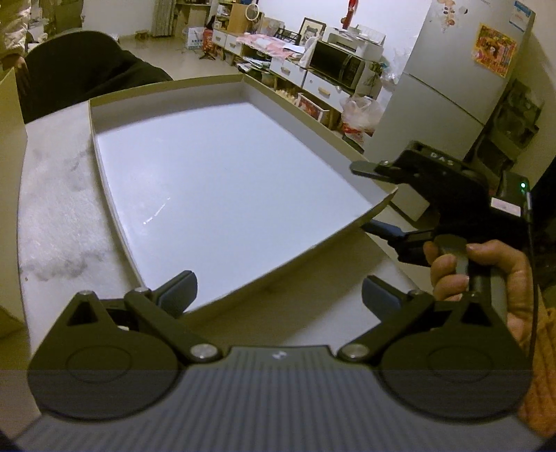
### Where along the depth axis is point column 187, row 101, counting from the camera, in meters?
roughly 0.382 m

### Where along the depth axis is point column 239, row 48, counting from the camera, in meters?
roughly 2.297 m

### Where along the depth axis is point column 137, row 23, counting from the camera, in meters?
roughly 2.922 m

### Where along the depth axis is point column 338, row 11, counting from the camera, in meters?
roughly 1.562 m

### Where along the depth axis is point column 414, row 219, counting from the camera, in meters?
roughly 1.325 m

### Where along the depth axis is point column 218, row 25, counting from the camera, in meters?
roughly 2.472 m

